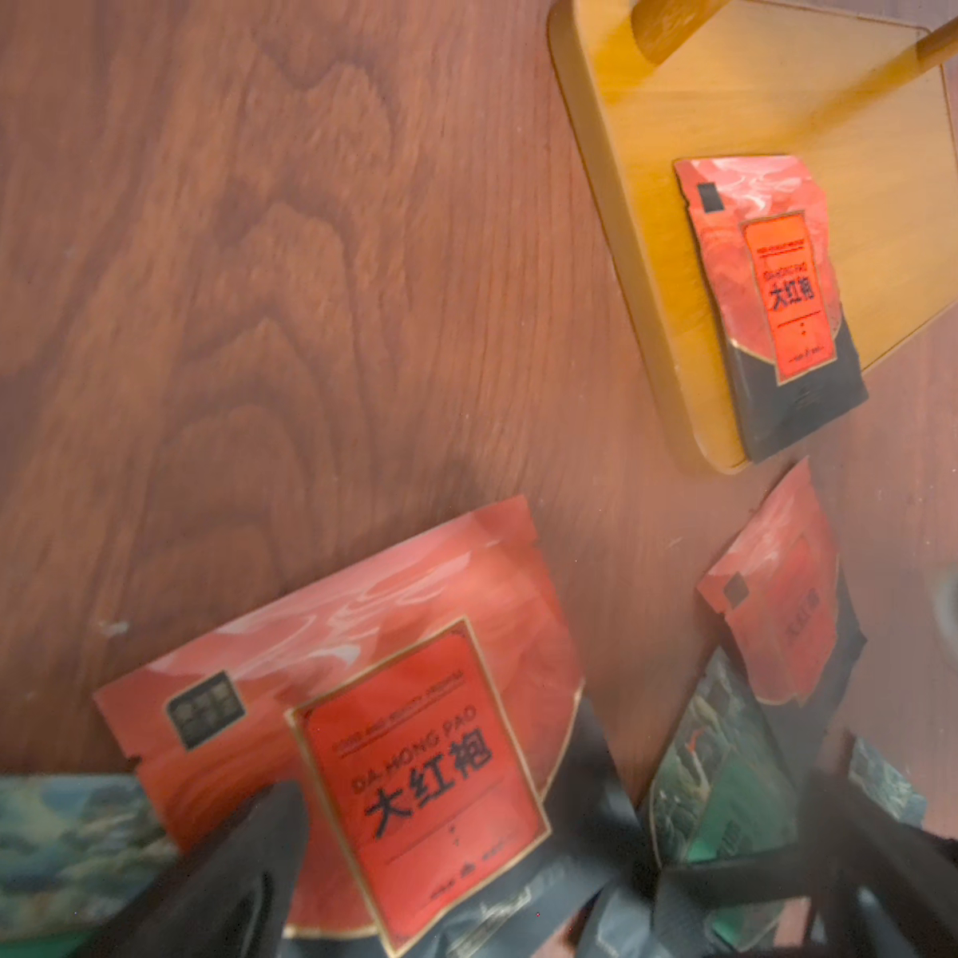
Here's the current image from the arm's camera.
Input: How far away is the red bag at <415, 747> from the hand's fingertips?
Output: ~33 mm.
